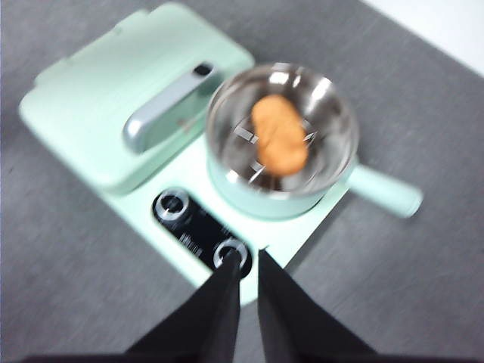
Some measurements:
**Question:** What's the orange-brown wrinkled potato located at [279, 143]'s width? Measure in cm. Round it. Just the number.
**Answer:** 5

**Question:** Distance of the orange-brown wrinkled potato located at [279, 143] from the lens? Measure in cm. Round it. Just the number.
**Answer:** 34

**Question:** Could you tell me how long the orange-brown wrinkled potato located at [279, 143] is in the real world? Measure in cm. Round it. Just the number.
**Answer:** 9

